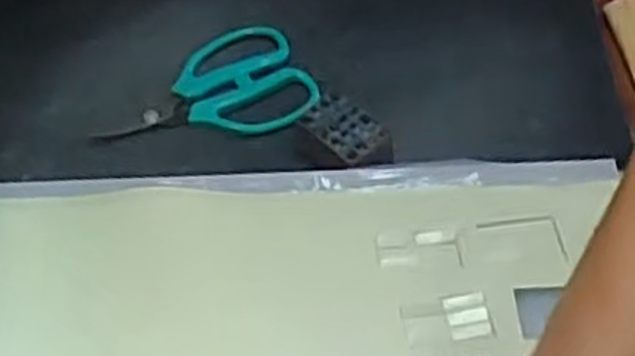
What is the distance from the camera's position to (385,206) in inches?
21.66

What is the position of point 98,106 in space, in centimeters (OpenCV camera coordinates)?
(-14.2, -4.7, 64.7)

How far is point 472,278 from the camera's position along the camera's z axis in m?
0.511

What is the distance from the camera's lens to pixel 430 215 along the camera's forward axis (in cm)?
54.0

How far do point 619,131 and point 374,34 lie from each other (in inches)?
7.22

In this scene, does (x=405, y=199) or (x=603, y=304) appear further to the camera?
(x=405, y=199)

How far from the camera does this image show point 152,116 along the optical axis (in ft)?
2.090

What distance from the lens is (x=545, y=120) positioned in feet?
2.071

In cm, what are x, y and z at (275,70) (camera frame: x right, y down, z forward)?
(-2.8, -7.1, 66.6)

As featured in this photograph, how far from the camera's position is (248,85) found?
0.660 metres

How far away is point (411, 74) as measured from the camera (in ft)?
2.249

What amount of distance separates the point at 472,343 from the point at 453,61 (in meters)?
0.259

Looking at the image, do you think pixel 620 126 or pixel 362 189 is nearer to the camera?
pixel 362 189

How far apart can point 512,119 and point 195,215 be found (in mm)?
217

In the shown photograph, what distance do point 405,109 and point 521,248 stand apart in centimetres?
16.5

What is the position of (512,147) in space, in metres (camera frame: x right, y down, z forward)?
(0.122, -0.019, 0.632)

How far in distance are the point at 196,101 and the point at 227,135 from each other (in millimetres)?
34

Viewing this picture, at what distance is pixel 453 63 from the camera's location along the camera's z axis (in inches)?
27.21

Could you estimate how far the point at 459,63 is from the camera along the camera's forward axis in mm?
688

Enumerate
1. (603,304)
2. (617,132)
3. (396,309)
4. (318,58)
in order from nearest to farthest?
(603,304)
(396,309)
(617,132)
(318,58)

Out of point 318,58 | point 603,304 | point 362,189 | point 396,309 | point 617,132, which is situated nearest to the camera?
point 603,304

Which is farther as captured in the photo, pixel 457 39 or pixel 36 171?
pixel 457 39

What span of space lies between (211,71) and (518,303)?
0.268 m
